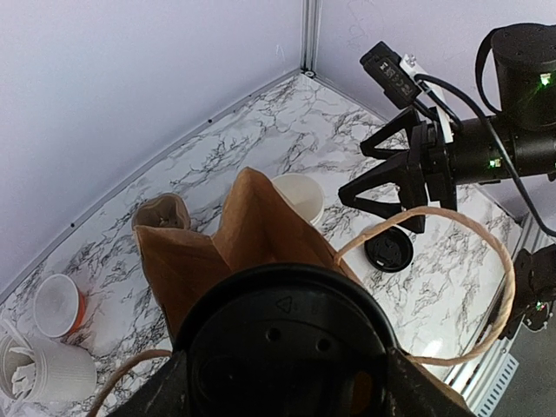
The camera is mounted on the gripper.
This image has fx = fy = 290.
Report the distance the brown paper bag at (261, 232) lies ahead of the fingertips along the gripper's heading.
approximately 0.131 metres

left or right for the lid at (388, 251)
right

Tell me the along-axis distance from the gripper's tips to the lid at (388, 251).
approximately 0.354 metres

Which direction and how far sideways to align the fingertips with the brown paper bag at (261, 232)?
left 0.017 metres

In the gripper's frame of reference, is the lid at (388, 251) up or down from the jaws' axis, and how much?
down 0.175 metres

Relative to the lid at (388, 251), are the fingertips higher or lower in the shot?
lower

